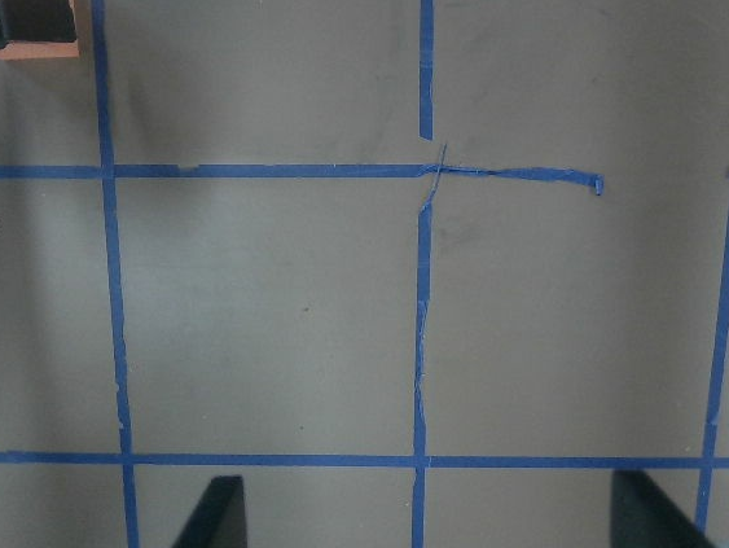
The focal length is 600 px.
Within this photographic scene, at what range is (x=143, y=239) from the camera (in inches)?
18.74

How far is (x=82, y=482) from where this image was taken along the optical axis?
0.516m

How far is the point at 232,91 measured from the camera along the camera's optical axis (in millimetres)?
453

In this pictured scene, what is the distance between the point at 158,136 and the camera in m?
0.461

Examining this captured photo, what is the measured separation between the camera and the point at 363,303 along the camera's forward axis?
0.479 m

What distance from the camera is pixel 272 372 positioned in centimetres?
49.2

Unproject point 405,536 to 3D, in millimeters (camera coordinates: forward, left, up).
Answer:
(514, -35, -225)

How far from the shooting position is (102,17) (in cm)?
44.7

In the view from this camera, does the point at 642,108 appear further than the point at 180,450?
No

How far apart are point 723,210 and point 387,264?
26.1cm

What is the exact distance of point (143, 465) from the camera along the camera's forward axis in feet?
1.676

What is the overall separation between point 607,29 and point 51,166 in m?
0.432

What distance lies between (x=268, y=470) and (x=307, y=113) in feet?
0.964

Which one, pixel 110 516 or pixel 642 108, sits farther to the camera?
pixel 110 516

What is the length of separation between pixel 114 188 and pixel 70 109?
0.218 feet

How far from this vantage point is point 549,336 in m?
0.477

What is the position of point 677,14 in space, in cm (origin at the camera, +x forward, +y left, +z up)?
(43.0, -22.8, 18.9)

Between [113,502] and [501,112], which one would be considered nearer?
[501,112]

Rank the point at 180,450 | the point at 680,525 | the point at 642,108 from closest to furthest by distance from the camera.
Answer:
1. the point at 680,525
2. the point at 642,108
3. the point at 180,450

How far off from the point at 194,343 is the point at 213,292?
0.046 meters

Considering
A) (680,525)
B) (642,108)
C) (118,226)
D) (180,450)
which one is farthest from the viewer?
(180,450)

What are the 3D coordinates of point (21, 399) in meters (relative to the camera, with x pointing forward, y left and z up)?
(0.504, 0.284, -0.104)

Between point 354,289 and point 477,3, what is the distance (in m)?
0.232
